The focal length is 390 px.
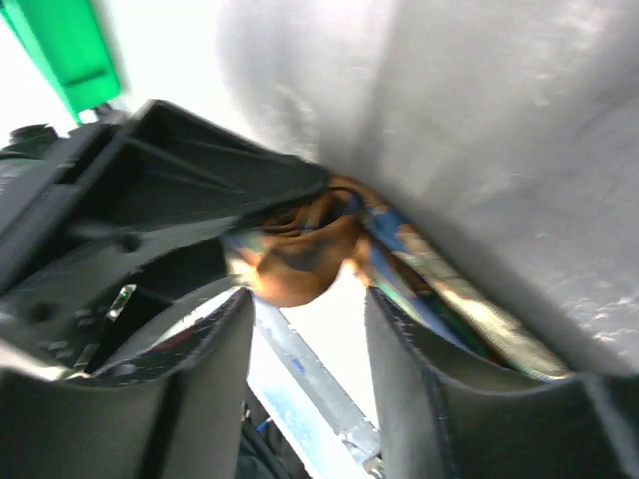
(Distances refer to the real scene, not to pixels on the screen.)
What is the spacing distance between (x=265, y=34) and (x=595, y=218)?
13.7cm

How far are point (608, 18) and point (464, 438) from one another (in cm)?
7.8

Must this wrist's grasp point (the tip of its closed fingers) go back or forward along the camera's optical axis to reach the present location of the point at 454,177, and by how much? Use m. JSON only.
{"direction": "back", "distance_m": 0.030}

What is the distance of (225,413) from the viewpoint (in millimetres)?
98

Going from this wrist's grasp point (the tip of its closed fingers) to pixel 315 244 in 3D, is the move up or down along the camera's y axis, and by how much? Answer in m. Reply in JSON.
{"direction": "up", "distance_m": 0.019}

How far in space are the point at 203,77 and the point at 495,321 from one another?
207 millimetres

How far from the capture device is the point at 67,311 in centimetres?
12.5

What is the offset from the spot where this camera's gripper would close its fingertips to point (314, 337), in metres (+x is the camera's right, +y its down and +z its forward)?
(-0.001, 0.057, 0.168)

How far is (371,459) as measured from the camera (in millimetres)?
351

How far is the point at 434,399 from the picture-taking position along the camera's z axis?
0.214 feet

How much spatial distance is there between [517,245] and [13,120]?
0.898 meters

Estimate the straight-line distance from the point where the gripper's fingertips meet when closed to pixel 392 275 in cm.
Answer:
3.5

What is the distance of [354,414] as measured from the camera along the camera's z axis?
0.334m

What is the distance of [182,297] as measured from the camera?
174 mm

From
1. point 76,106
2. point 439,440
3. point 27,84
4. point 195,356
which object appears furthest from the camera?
point 27,84

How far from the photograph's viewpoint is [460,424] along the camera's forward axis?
54mm

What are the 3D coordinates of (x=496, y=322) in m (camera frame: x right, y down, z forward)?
(0.057, 0.026, 0.126)

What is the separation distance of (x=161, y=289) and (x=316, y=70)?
0.113 meters

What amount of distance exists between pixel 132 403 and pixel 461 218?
0.107m

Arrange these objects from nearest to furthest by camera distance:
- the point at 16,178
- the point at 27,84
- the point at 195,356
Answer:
the point at 195,356, the point at 16,178, the point at 27,84

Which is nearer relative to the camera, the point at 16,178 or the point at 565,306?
the point at 565,306

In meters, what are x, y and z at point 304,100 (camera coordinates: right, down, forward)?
(-0.006, -0.059, 0.162)

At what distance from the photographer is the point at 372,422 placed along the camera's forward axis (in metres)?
0.308

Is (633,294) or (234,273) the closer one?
(633,294)

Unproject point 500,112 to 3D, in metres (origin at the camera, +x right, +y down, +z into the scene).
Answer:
(0.045, -0.033, 0.097)

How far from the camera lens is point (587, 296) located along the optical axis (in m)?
0.103

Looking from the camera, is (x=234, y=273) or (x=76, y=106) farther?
(x=76, y=106)
